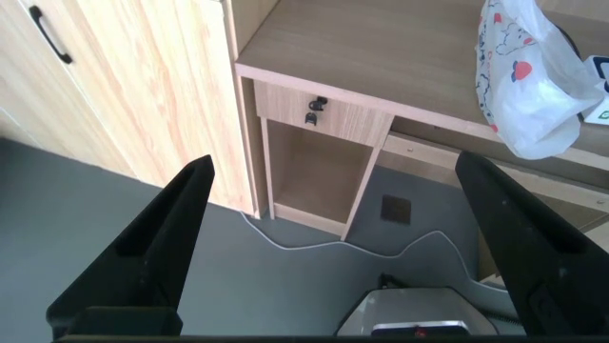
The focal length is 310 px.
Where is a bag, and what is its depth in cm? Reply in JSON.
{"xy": [528, 81], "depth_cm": 42.9}
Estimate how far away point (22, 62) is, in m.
0.75
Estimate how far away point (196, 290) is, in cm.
100.7
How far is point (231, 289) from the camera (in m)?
1.01
